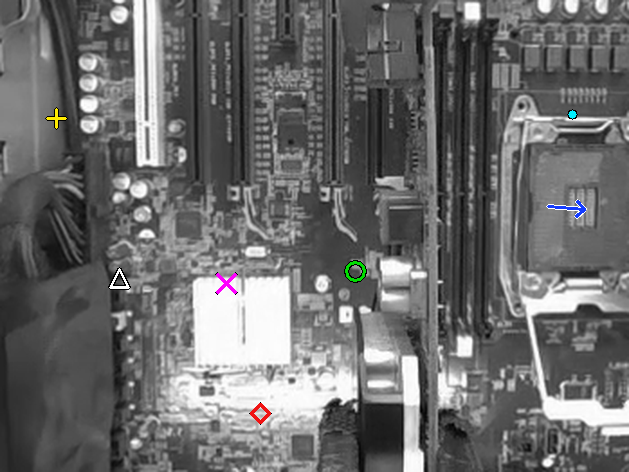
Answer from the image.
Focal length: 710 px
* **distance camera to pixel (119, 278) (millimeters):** 336
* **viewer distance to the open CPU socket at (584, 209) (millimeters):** 323
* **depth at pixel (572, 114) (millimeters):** 320
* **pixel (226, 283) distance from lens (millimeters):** 330
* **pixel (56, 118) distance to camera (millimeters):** 320
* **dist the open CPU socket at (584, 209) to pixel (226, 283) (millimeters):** 170
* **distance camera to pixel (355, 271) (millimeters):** 332
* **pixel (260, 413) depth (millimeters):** 341
